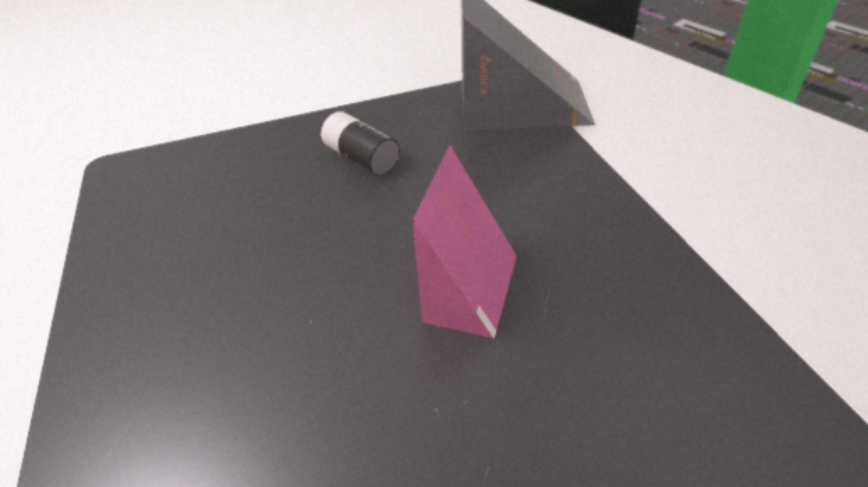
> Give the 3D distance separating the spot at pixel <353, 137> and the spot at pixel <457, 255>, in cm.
13.9
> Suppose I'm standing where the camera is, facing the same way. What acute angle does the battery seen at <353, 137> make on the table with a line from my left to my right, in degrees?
44
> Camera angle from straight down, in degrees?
45
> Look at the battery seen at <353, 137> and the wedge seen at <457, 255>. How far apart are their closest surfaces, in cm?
7.7
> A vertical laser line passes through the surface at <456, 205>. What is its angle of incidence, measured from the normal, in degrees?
62
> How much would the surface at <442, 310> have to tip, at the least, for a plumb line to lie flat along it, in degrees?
0
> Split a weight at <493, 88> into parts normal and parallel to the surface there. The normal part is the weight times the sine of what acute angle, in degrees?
0
